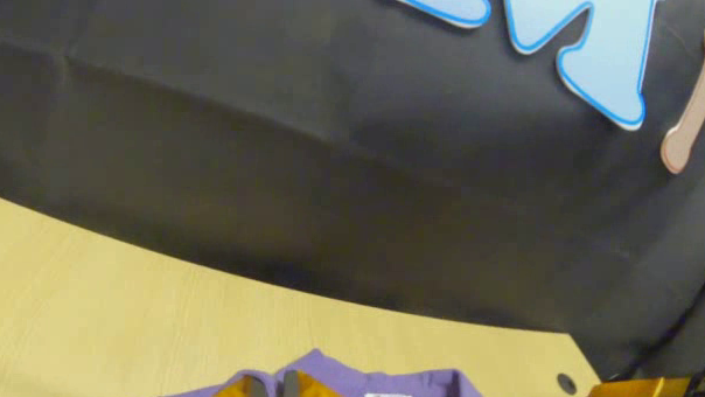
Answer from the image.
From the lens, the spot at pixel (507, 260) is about 21 in away.
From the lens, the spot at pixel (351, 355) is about 15 in away.
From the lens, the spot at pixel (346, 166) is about 17 in away.
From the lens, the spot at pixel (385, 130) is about 16 in away.
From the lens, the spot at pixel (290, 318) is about 15 in away.
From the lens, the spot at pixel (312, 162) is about 16 in away.
